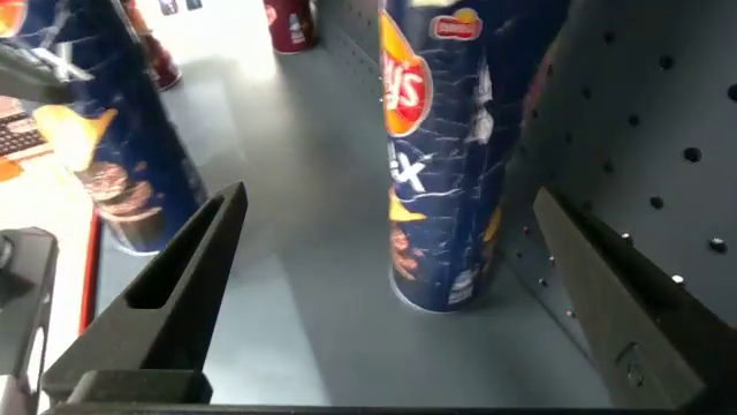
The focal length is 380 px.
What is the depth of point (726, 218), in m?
0.134
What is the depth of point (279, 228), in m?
0.315
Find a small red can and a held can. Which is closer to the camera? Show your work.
Small red can: pixel (290, 23), depth ≈ 48.9 cm
Held can: pixel (115, 138), depth ≈ 18.5 cm
Depths: 18.5 < 48.9
Answer: held can
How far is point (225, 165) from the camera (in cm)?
37.5
